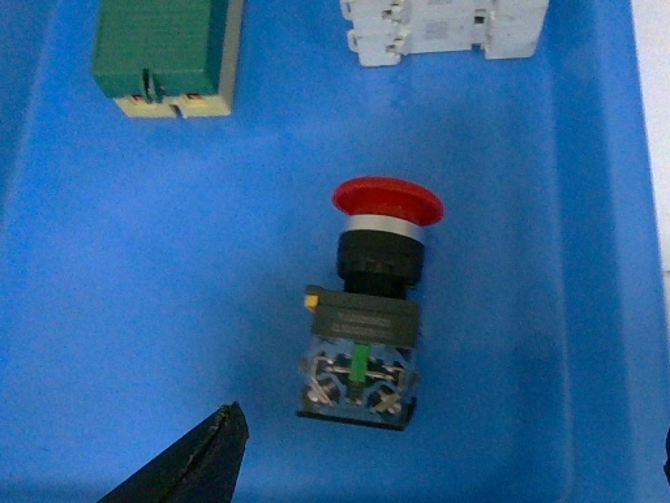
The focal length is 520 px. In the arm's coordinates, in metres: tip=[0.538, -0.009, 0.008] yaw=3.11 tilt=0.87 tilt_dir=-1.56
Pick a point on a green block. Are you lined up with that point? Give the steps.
Green block: at (159, 39)
Going straight down, the gripper lands at: (433, 442)
Gap right in the image ≈ -0.100 m
Gap up in the image ≈ 0.137 m
Image right, in the arm's axes = (cos(yaw), sin(yaw)) = (cos(3.11), sin(3.11)) = (-1.000, 0.032)
Image up, in the arm's axes = (-sin(yaw), cos(yaw)) = (-0.032, -1.000)
Move = gap right × image right + gap up × image up = -0.100 × (-1.000, 0.032) + 0.137 × (-0.032, -1.000) = (0.096, -0.140) m
Target = tip + move = (0.538, -0.009) + (0.096, -0.140) = (0.634, -0.149) m
Distance to move = √(0.096² + (-0.140)²) = 0.170 m
Lined up (within 0.02 m)? 0.170 ≥ 0.02, so no
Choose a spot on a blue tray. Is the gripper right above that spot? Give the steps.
Blue tray: at (157, 246)
Going straight down, the gripper lands at: (433, 442)
Gap right in the image ≈ -0.106 m
Gap up in the image ≈ 0.071 m
Image right, in the arm's axes = (cos(yaw), sin(yaw)) = (cos(3.11), sin(3.11)) = (-1.000, 0.032)
Image up, in the arm's axes = (-sin(yaw), cos(yaw)) = (-0.032, -1.000)
Move = gap right × image right + gap up × image up = -0.106 × (-1.000, 0.032) + 0.071 × (-0.032, -1.000) = (0.104, -0.074) m
Target = tip + move = (0.538, -0.009) + (0.104, -0.074) = (0.642, -0.083) m
Distance to move = √(0.104² + (-0.074)²) = 0.128 m
Lined up (within 0.02 m)? 0.128 ≥ 0.02, so no
